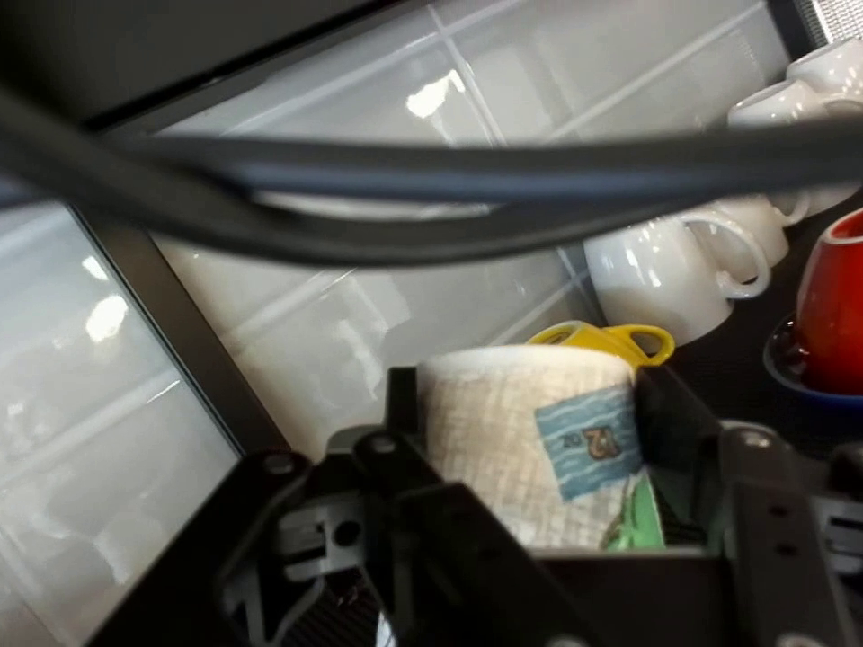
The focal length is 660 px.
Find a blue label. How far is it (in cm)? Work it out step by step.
Position in the image: (588, 432)
Endpoints: (580, 395), (609, 482)
Span in pixels = √((609 − 580)² + (482 − 395)²) = 92 px
Physical span ≈ 2.0 cm
Depth = focal length × physical span / span in pixels = 660 × 2.0 / 92 = 14.3 cm
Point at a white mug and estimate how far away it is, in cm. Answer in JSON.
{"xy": [663, 288], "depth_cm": 44.5}
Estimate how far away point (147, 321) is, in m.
0.362
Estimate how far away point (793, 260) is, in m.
0.475
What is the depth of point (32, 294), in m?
0.350
